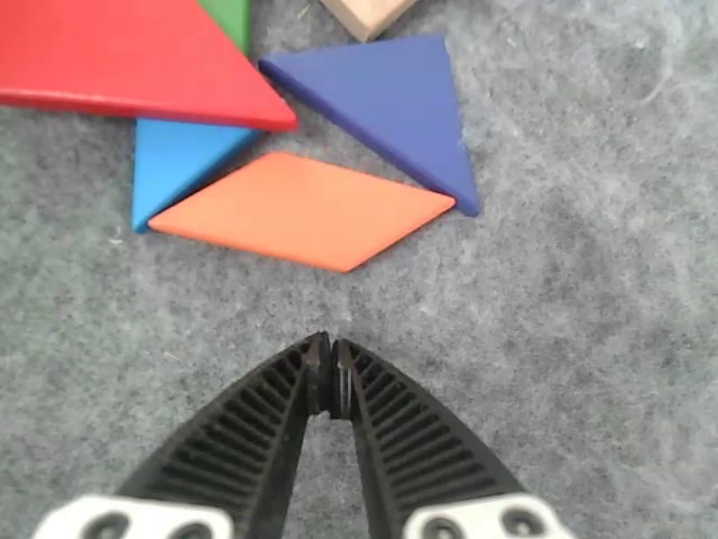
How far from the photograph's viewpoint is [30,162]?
0.126m

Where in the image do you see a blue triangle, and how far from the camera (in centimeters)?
(174,157), 12.4 centimeters

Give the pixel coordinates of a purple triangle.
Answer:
[387,101]

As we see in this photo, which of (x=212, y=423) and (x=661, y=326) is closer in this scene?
(x=212, y=423)

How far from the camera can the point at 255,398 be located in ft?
0.336

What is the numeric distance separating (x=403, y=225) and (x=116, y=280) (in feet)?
0.242

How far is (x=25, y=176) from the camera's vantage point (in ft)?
0.412

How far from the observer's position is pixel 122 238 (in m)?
0.129

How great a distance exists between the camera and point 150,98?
0.117m

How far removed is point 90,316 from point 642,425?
15.7 centimetres

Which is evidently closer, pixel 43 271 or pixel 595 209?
pixel 43 271

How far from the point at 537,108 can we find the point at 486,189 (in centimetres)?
3.0

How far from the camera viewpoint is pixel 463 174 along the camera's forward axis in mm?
136

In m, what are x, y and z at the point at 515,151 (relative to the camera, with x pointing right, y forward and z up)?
(0.047, 0.149, 0.033)

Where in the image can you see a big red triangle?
(125, 62)

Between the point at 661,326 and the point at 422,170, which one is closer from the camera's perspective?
the point at 422,170

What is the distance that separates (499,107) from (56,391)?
14.0 cm

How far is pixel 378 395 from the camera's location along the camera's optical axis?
0.344 ft

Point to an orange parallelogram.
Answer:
(297, 212)

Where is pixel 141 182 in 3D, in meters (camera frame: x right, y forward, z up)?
(-0.051, 0.122, 0.019)

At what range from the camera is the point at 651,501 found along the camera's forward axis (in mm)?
152
